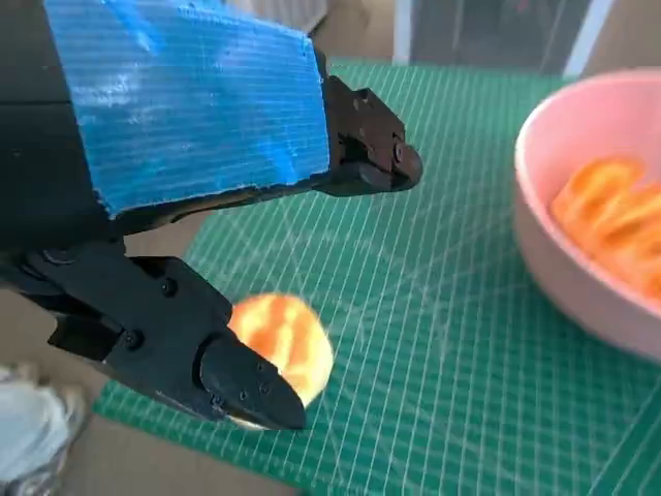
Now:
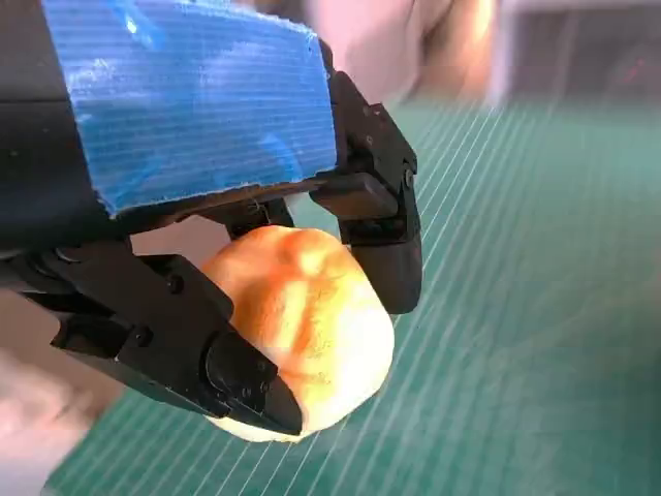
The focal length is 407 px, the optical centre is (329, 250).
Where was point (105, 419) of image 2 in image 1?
hidden
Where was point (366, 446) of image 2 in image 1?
[346, 328]
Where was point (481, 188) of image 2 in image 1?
hidden
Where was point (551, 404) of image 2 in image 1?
[468, 284]
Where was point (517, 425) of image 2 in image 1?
[447, 299]
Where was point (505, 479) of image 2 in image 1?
[440, 333]
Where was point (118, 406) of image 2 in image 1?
hidden
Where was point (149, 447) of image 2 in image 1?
hidden
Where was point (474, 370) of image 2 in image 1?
[416, 268]
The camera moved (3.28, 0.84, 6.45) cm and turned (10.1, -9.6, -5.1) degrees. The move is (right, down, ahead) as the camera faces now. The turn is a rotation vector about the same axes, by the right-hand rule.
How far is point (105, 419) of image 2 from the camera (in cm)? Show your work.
In image 1: hidden, so can't triangulate
Depth ~ 23.0 cm
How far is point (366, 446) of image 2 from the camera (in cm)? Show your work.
In image 1: (346, 328)
Lens distortion: small
Without the rotation = (346, 328) rotated by (-10.1, 9.6, 5.1) degrees = (407, 413)
Parallax in x = 407 - 366 = 41 px
Pixels from centre = 407 - 329 = 78 px
Depth = (focal length * move right - pixels from centre * move ahead) / parallax = (407 * 3.28 - 78 * 6.45) / 41 = (1334.96 - 503.1) / 41 = 831.86 / 41 = 20.3 cm
